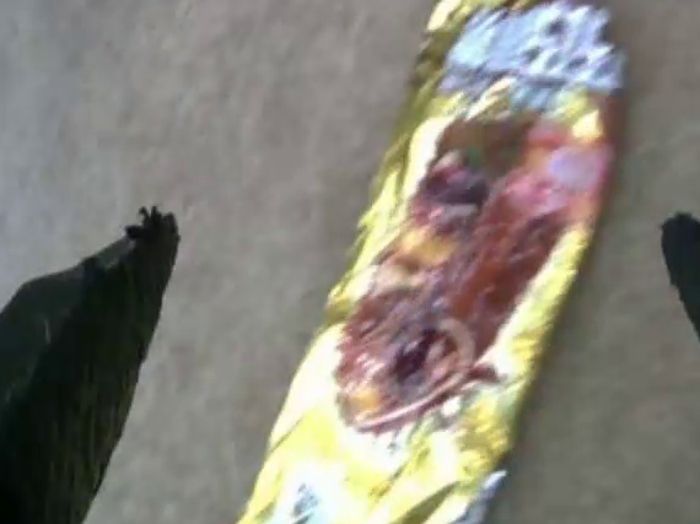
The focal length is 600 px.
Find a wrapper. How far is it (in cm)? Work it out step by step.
Position in the image: (459, 286)
Opposite edges: (350, 262), (547, 338)
Size in pixels = √((547 - 350)² + (338 - 262)²) = 211 px
Real size ≈ 7.0 cm
Distance = focal length × real size / size in pixels = 600 × 7.0 / 211 = 19.9 cm
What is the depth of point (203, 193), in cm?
28.3
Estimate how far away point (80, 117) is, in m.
0.340
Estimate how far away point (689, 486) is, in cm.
17.2
